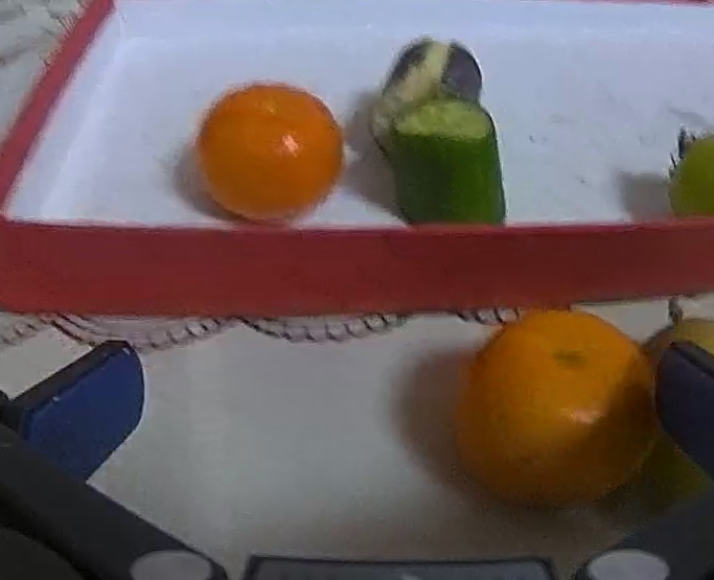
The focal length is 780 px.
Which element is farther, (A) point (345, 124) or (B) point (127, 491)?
(A) point (345, 124)

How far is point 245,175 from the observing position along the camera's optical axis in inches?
8.72

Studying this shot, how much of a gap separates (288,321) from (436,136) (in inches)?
2.63

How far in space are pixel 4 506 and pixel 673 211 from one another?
21.3 cm

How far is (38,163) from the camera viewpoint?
0.24 m

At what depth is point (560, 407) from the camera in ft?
0.50

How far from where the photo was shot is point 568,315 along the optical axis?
0.550ft

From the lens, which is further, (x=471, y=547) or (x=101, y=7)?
(x=101, y=7)

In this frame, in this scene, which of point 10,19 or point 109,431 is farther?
point 10,19

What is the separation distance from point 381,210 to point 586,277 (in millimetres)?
71

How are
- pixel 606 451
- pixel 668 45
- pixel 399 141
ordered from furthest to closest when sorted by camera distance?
pixel 668 45 > pixel 399 141 > pixel 606 451

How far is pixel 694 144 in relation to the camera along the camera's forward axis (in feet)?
0.74

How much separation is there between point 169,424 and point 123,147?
12.7 centimetres

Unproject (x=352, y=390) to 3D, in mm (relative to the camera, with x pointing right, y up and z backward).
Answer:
(-1, -25, -195)

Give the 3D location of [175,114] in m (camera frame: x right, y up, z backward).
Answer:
(-0.070, 0.066, -0.288)

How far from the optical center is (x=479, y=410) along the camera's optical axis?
159 millimetres

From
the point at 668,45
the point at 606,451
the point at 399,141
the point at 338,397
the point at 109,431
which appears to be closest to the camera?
the point at 109,431

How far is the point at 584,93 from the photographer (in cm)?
30.5

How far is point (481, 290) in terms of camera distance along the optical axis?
0.678 ft

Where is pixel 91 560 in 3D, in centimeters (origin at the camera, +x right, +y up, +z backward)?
(-2.5, -2.6, -6.8)

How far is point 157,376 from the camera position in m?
0.20

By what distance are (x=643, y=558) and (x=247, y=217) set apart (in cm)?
18.3

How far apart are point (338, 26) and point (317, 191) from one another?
0.456 ft
